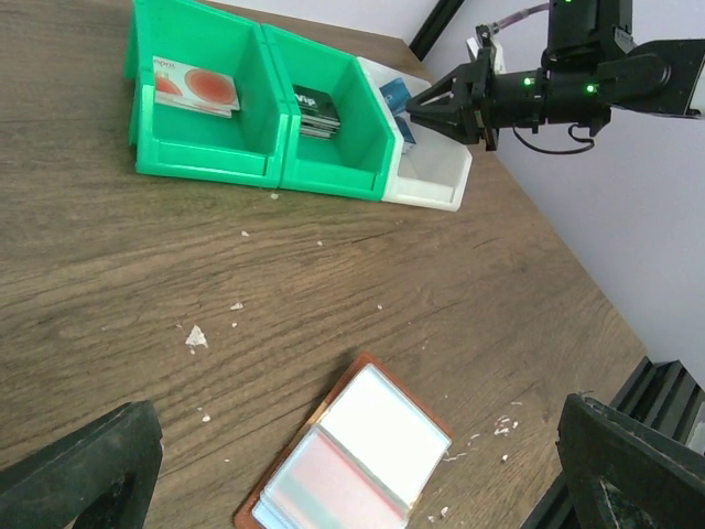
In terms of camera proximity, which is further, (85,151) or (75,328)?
(85,151)

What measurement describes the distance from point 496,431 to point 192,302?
0.300 metres

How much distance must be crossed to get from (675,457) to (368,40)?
829 mm

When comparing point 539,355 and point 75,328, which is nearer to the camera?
point 75,328

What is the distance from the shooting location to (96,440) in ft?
0.241

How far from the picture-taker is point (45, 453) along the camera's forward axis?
0.068m

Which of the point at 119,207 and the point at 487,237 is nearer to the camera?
the point at 119,207

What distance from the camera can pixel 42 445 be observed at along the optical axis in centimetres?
23.6

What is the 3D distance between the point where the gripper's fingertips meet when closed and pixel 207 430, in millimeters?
225

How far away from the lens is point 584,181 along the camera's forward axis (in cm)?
71.6

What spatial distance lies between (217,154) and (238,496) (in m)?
0.261

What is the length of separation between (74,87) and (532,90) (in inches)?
17.19

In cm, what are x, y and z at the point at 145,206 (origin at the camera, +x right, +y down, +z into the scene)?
(-17.4, -5.1, 35.3)

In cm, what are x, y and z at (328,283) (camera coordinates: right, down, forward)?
(-2.6, 1.5, 40.7)

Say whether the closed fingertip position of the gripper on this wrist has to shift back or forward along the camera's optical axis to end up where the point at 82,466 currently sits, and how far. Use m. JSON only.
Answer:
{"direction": "back", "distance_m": 0.026}

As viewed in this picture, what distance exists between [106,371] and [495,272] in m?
0.447

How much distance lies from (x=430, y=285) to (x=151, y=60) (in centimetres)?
33.6

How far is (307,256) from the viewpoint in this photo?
0.412m

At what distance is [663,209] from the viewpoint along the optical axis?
2.121ft

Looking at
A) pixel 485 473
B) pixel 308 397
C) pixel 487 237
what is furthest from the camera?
pixel 487 237

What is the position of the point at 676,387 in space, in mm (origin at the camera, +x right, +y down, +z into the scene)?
(472, 176, 629)

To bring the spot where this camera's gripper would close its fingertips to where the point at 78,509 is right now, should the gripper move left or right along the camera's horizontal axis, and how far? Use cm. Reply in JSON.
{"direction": "left", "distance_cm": 4.6}

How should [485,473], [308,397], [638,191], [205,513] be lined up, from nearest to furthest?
1. [205,513]
2. [308,397]
3. [485,473]
4. [638,191]

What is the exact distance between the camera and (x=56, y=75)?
38.1cm

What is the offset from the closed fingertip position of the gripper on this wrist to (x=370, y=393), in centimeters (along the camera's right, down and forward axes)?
(1.0, 6.1, 23.4)

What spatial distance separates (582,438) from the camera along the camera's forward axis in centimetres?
8.5

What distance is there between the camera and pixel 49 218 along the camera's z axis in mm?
307
